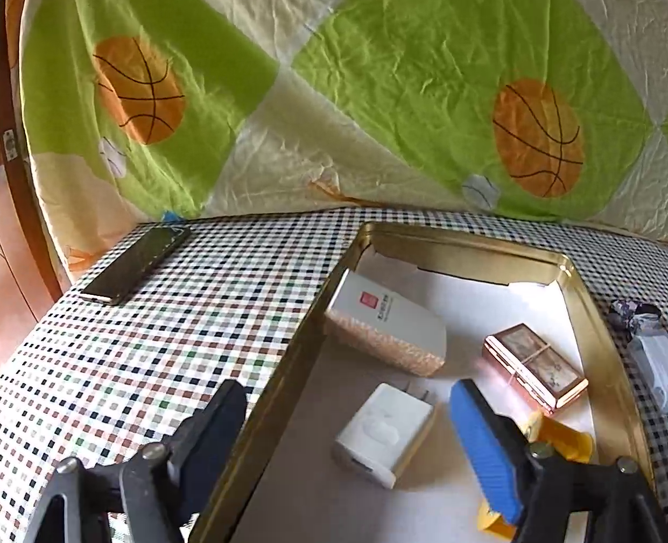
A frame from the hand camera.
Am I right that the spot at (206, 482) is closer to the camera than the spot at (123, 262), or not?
Yes.

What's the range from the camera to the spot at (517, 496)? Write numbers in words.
Five centimetres.

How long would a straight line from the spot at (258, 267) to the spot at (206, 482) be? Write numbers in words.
Twenty-seven centimetres.

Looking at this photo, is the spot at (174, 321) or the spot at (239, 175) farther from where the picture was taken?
The spot at (239, 175).

